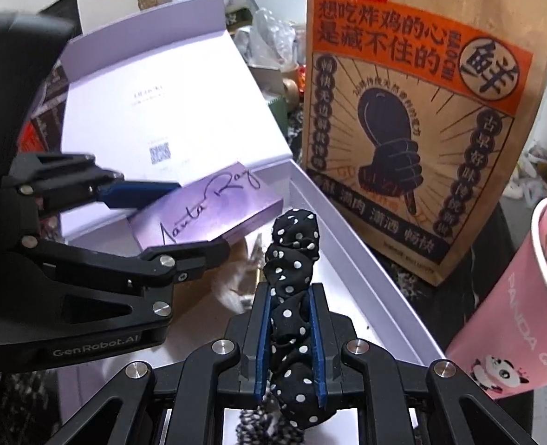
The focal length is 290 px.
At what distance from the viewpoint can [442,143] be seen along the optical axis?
0.473 ft

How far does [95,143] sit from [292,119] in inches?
10.36

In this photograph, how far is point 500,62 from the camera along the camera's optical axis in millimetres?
89

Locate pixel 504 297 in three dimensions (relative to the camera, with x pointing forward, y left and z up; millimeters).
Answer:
(96, -105, -35)

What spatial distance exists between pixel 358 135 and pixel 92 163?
7.14 inches

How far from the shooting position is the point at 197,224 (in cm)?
15.9

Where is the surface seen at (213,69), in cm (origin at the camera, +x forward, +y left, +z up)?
(27.8, 6.8, 16.7)

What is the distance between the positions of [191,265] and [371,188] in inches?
5.59

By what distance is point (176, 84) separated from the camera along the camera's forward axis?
10.54 inches

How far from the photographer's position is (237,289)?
0.546ft

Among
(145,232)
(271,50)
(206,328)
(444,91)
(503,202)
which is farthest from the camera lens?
(271,50)

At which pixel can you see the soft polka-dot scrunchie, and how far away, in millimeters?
(291,269), 115 millimeters

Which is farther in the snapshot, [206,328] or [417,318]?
[206,328]

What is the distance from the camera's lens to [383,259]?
9.23 inches

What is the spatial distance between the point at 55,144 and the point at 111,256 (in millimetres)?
344

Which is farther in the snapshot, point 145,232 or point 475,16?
point 145,232

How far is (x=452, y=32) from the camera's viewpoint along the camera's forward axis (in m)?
0.099

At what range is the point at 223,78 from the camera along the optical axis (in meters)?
0.273
